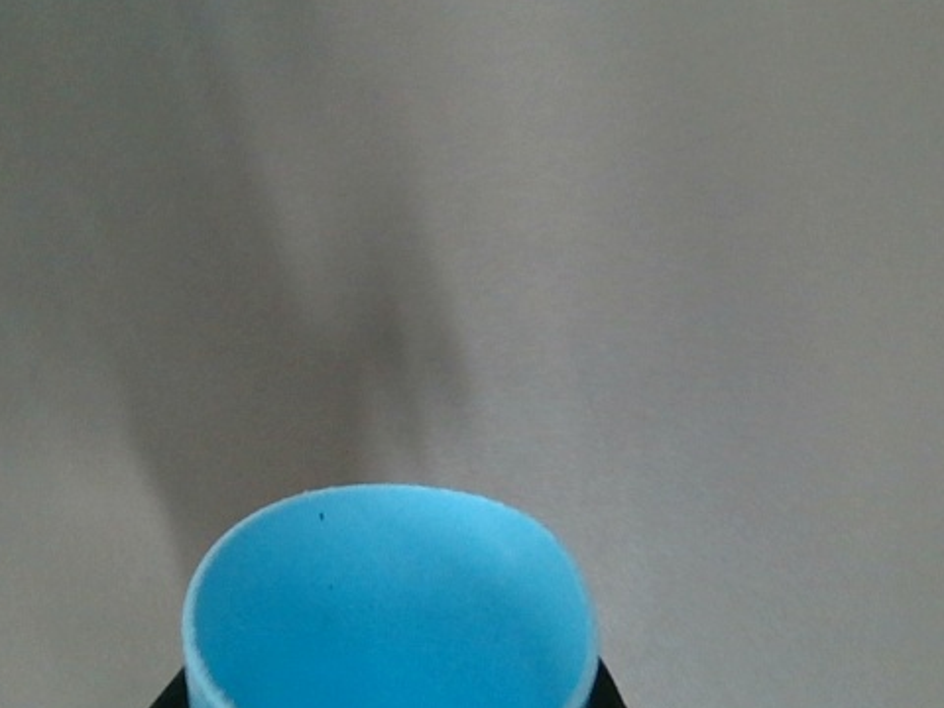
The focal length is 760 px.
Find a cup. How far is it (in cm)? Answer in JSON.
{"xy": [390, 642], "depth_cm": 17.0}
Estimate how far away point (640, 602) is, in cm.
24.3
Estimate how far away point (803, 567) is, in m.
0.247
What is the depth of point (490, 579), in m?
0.158
